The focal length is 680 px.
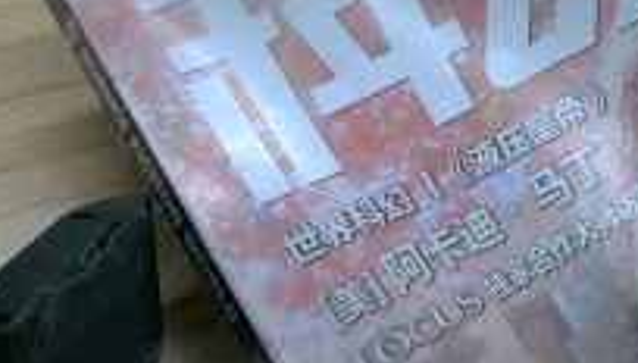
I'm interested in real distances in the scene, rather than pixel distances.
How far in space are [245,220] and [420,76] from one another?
3.3 cm

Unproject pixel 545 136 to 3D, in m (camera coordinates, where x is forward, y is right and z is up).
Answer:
(0.096, 0.033, 0.007)

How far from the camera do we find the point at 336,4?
0.097 m

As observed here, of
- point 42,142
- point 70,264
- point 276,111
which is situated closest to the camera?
point 70,264

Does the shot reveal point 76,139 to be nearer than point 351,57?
No

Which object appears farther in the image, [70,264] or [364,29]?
[364,29]

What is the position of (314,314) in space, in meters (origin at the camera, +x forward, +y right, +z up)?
(0.080, 0.000, -0.016)

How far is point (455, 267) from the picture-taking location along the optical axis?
0.087 m

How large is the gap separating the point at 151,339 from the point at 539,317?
2.03 inches

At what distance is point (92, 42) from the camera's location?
0.291ft

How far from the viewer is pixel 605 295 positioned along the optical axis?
0.090 metres

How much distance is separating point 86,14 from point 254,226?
0.036 metres

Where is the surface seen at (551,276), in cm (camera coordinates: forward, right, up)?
(8.9, 3.1, -1.3)

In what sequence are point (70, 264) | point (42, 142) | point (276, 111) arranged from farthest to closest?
point (42, 142)
point (276, 111)
point (70, 264)

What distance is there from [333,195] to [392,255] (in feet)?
0.035

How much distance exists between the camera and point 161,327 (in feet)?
0.333

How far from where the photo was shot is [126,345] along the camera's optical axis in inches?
3.18

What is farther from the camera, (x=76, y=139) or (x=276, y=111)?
(x=76, y=139)

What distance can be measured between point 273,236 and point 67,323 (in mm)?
26

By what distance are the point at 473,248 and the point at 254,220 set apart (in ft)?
0.095

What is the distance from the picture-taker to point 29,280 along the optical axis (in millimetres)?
67

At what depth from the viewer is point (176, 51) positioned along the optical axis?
0.091 m

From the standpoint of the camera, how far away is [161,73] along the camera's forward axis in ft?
0.293
